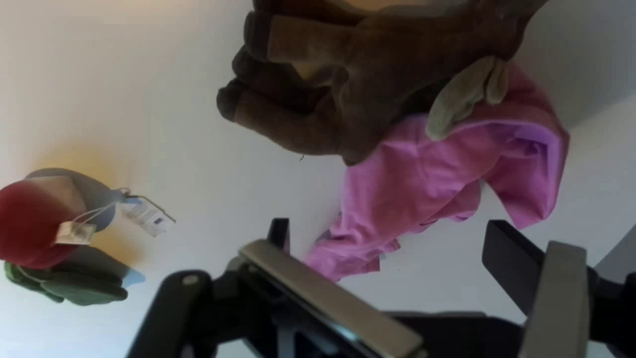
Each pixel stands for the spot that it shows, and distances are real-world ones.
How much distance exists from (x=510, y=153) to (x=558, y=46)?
3.42 inches

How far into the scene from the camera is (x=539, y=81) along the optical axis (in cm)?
29.1

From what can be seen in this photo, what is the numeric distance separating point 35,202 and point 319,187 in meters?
0.238

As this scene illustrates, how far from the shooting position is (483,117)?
24.0 centimetres

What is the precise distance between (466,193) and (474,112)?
87 mm

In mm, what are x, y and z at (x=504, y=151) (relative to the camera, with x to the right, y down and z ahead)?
(139, -22, 276)

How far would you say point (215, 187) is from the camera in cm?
35.3

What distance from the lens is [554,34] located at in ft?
0.881

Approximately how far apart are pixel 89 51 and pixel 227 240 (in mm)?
214

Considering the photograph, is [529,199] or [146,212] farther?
[146,212]

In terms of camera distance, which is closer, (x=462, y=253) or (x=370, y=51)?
(x=370, y=51)

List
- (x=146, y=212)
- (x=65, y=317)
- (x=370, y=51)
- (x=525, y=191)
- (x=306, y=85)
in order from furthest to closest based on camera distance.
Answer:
1. (x=65, y=317)
2. (x=146, y=212)
3. (x=525, y=191)
4. (x=306, y=85)
5. (x=370, y=51)

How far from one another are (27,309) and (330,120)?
48.0 centimetres

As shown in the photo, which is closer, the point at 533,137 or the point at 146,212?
the point at 533,137

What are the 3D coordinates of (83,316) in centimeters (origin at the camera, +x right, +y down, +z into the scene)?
(-30.8, 17.7, 47.5)

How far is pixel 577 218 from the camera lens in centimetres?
39.0

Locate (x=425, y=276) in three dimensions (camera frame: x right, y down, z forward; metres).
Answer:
(0.127, 0.114, 0.438)

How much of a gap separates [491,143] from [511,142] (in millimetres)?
21

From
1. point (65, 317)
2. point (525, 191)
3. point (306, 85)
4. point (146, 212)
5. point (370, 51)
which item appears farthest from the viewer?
point (65, 317)

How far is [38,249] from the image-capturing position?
0.985 feet

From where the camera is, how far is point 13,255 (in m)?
0.294

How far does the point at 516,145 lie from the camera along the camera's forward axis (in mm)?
276

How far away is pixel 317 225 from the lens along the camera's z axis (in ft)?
1.248
